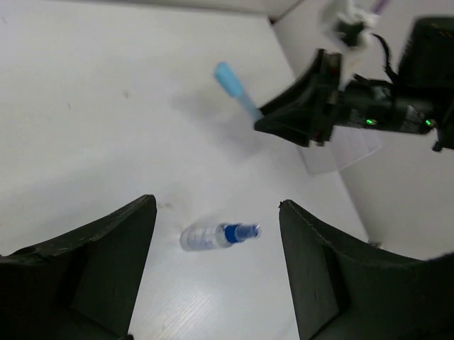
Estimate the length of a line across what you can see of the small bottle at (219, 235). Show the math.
Physical span ~ 2.9 cm
Endpoints: (219, 224), (220, 248)
Span in pixels = sqrt((220 - 219)**2 + (248 - 224)**2) = 24 px
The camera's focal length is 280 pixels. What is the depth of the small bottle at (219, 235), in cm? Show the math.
Distance = focal length * physical span / span in pixels = 280 * 2.9 / 24 = 33.8 cm
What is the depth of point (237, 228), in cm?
31.9
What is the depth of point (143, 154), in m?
0.388
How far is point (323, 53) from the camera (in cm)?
30.7
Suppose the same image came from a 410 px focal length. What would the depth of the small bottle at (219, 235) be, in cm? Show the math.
Distance = focal length * physical span / span in pixels = 410 * 2.9 / 24 = 49.5 cm
